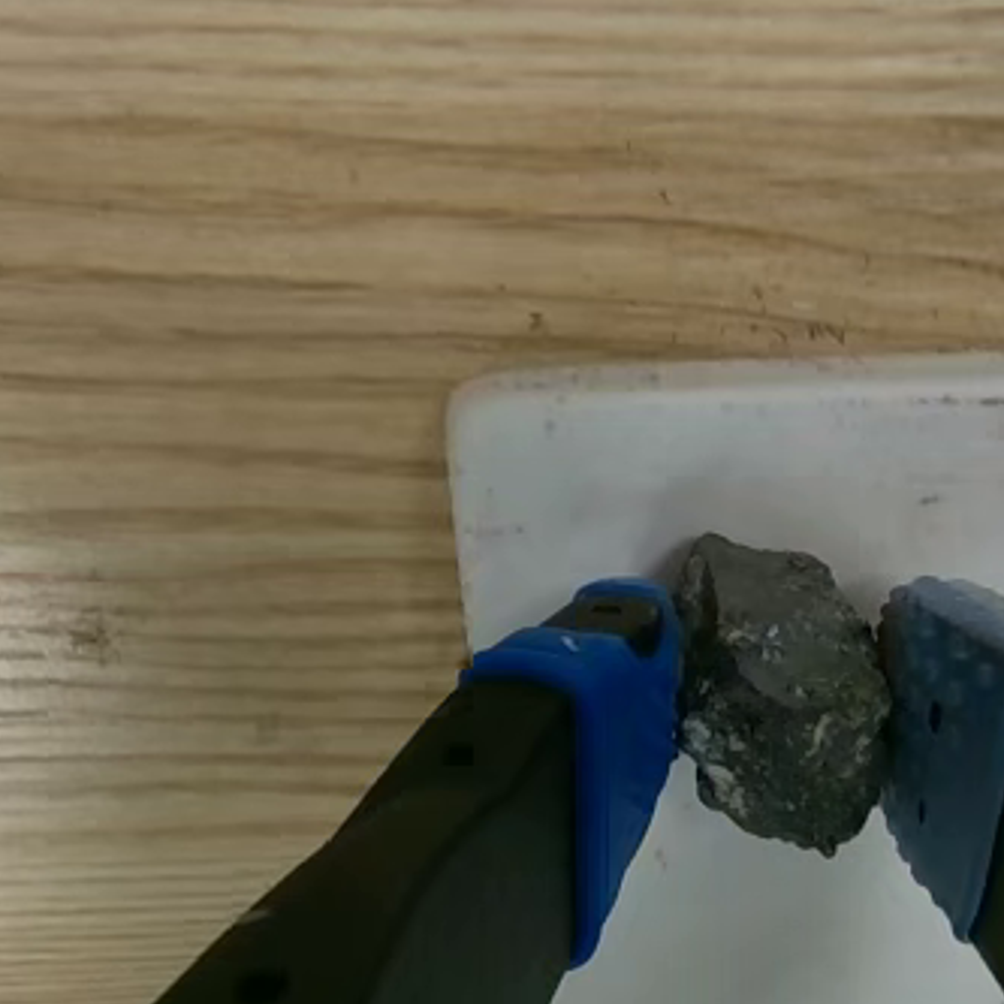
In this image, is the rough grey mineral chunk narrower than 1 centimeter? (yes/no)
no
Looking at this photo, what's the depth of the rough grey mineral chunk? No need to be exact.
13 centimeters
